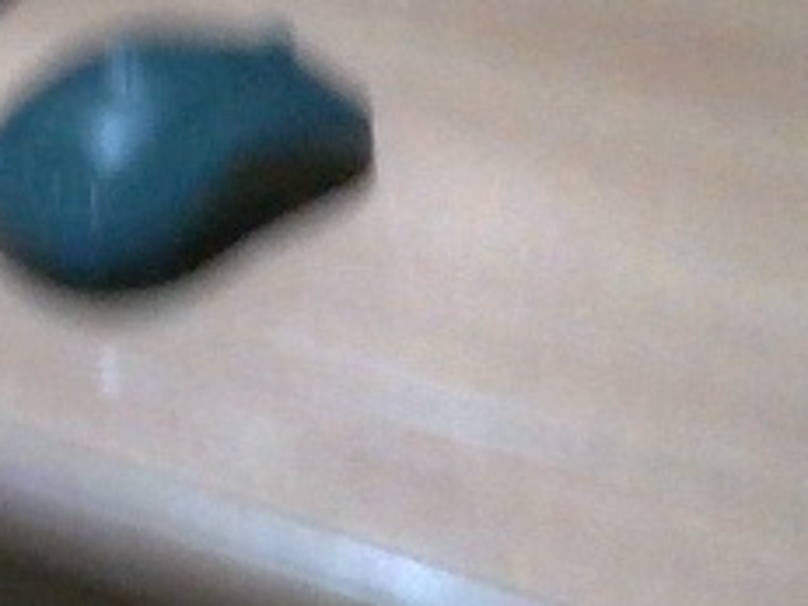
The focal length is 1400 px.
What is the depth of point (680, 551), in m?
0.236
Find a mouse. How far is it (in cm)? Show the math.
Position in the image: (176, 141)
Opposite edges: (105, 44), (219, 249)
Apparent span = √((219 - 105)² + (249 - 44)²) = 235 px
Actual span ≈ 5.1 cm
Depth = focal length · actual span / apparent span = 1400 · 5.1 / 235 = 30.4 cm
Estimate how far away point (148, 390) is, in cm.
27.1
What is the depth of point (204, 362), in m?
0.278
